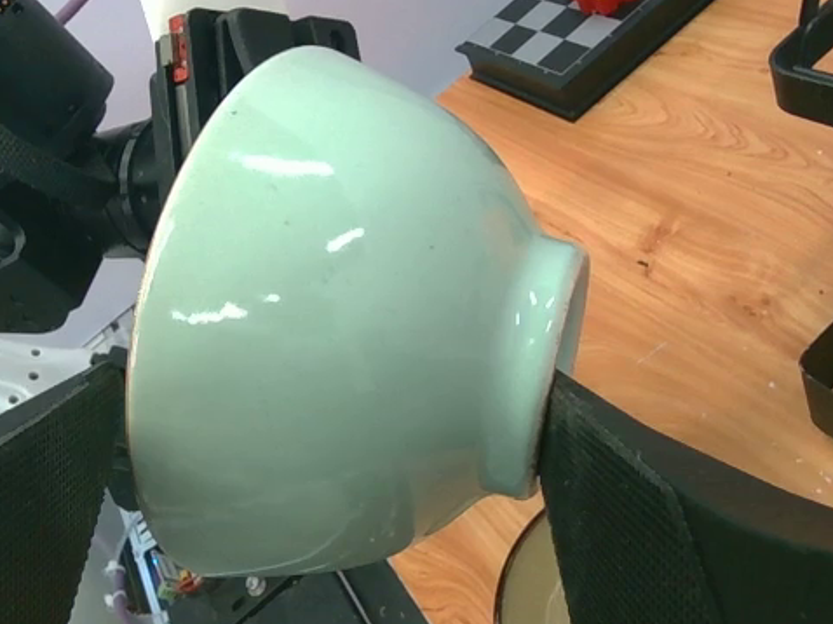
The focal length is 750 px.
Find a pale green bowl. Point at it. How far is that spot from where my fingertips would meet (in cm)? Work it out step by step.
Where the fingertips would meet: pixel (324, 382), depth ~ 14.9 cm
Pale green bowl: pixel (363, 295), depth ~ 12.0 cm
Forward = object depth - fingertip depth = 12.0 - 14.9 = -2.9 cm
Right of the fingertips ~ 0.7 cm
Down from the fingertips ~ -1.8 cm
Straight-line distance = sqrt(forward**2 + right**2 + down**2) = sqrt((-2.9)**2 + 0.7**2 + (-1.8)**2) = 3.5 cm
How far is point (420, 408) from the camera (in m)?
0.125
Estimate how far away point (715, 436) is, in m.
0.419
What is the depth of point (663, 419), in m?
0.441
